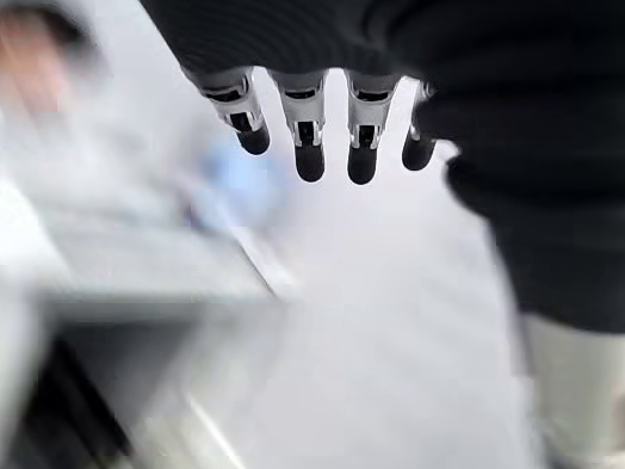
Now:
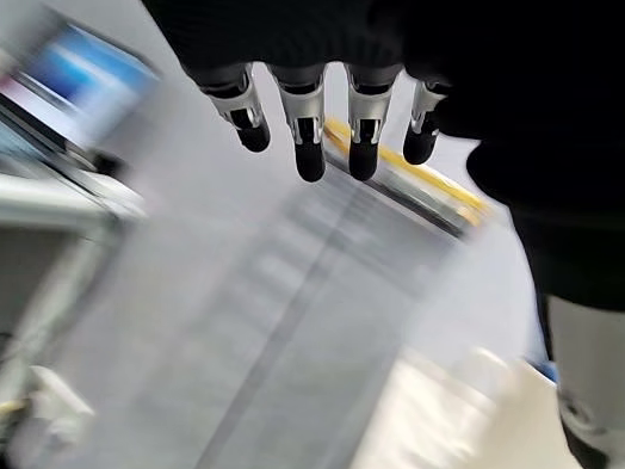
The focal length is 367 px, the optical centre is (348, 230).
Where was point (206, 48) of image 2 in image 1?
on the gripper
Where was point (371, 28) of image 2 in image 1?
on the gripper
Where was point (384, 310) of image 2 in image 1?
hidden
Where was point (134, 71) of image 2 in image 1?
hidden
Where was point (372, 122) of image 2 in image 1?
on the gripper
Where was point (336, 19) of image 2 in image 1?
on the gripper
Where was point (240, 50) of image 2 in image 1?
on the gripper
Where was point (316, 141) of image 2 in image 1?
on the gripper
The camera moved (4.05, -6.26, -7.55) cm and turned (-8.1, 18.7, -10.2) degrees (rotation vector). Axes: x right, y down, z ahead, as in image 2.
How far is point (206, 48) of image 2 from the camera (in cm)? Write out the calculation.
Match in image 1: it moves with the camera, so can't triangulate
Estimated depth ≈ 7.4 cm
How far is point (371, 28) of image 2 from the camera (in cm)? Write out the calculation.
Match in image 1: it moves with the camera, so can't triangulate
Estimated depth ≈ 6.2 cm
